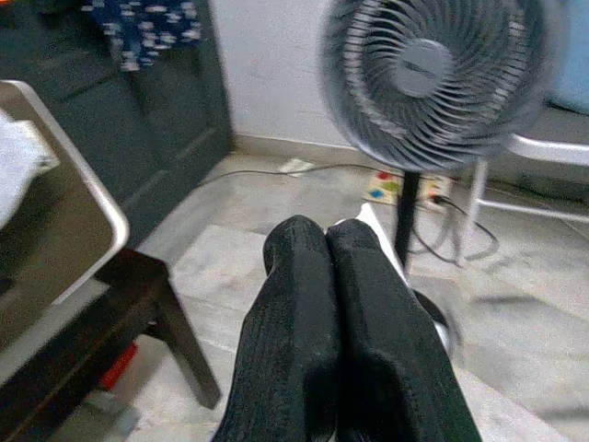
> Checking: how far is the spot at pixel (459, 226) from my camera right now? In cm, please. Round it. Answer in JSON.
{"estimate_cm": 117}
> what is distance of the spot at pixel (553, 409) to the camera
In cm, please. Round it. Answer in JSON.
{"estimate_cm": 77}
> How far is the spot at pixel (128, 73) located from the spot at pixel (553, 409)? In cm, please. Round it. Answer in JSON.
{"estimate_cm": 131}
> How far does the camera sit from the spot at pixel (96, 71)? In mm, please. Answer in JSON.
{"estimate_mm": 961}
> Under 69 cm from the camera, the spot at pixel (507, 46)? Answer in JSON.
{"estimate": true}
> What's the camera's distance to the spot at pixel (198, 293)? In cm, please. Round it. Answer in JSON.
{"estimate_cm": 106}
